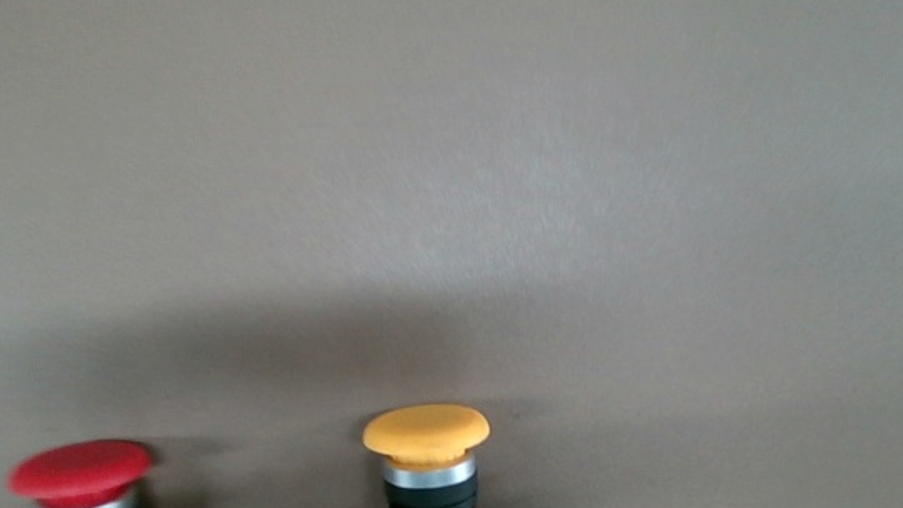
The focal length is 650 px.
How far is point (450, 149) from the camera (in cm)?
22.0
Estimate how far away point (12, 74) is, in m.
0.21
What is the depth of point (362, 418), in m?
0.22
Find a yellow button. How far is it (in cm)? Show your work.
Pixel: (420, 433)
Edge pixels: (364, 436), (487, 436)
Size in pixels = 487 - 364 = 123 px
True size ≈ 4.0 cm
Distance = focal length · true size / size in pixels = 650 · 4.0 / 123 = 21.1 cm
